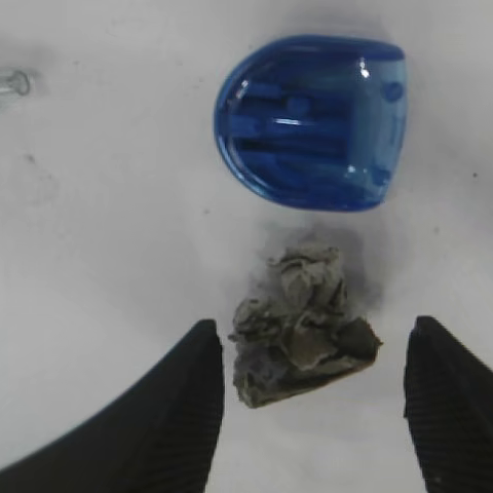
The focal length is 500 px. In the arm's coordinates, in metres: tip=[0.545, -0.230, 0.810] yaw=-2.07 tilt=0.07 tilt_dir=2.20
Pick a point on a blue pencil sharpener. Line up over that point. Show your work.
Blue pencil sharpener: pixel (311, 120)
Where the gripper would land: (311, 333)
Offset right in the image ≈ 0.000 m
Offset up in the image ≈ 0.049 m
Image right, in the arm's axes = (cos(yaw), sin(yaw)) = (cos(-2.07), sin(-2.07)) = (-0.479, -0.878)
Image up, in the arm's axes = (-sin(yaw), cos(yaw)) = (0.878, -0.479)
Move = offset right · image right + offset up · image up = 0.000 · (-0.479, -0.878) + 0.049 · (0.878, -0.479) = (0.043, -0.023) m
Target = tip + move = (0.545, -0.230) + (0.043, -0.023) = (0.588, -0.253) m
Distance to move = √(0.043² + (-0.023)²) = 0.049 m
Lined up already (within 0.02 m)? 0.049 ≥ 0.02, so no
